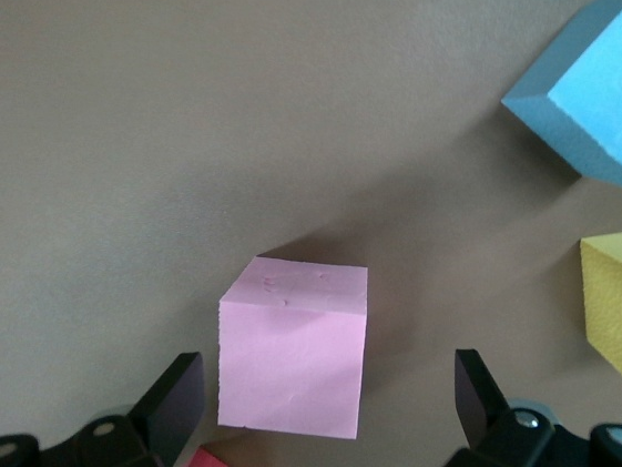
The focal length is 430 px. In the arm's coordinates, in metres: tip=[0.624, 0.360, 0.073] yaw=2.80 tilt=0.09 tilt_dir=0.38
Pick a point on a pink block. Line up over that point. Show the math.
Pink block: at (292, 316)
Going straight down, the gripper lands at: (333, 341)
Offset right in the picture ≈ -0.017 m
Offset up in the picture ≈ 0.011 m
Picture right, in the arm's axes = (cos(yaw), sin(yaw)) = (cos(2.80), sin(2.80)) = (-0.942, 0.335)
Picture up, in the arm's axes = (-sin(yaw), cos(yaw)) = (-0.335, -0.942)
Move = offset right × picture right + offset up × picture up = -0.017 × (-0.942, 0.335) + 0.011 × (-0.335, -0.942) = (0.012, -0.016) m
New position = tip + move = (0.624, 0.360) + (0.012, -0.016) = (0.636, 0.344) m
Length of the move = √(0.012² + (-0.016)²) = 0.02000 m
Already lined up (within 0.02 m)? 0.02000 ≥ 0.02, so no
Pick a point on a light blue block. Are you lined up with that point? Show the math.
Light blue block: at (614, 94)
Going straight down, the gripper lands at: (333, 341)
Offset right in the picture ≈ 0.107 m
Offset up in the picture ≈ 0.099 m
Picture right, in the arm's axes = (cos(yaw), sin(yaw)) = (cos(2.80), sin(2.80)) = (-0.942, 0.335)
Picture up, in the arm's axes = (-sin(yaw), cos(yaw)) = (-0.335, -0.942)
Move = offset right × picture right + offset up × picture up = 0.107 × (-0.942, 0.335) + 0.099 × (-0.335, -0.942) = (-0.134, -0.057) m
New position = tip + move = (0.624, 0.360) + (-0.134, -0.057) = (0.490, 0.303) m
Length of the move = √((-0.134)² + (-0.057)²) = 0.146 m
Lined up (within 0.02 m)? 0.146 ≥ 0.02, so no
